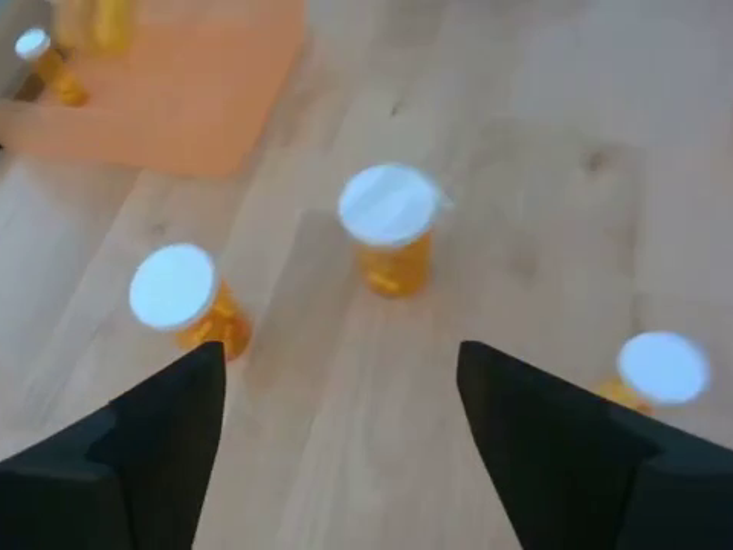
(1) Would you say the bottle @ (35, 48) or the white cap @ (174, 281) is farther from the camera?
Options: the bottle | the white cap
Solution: the bottle
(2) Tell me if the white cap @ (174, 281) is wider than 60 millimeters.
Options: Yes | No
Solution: No
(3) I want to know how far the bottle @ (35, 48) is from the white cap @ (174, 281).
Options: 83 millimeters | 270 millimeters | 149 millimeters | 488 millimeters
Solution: 270 millimeters
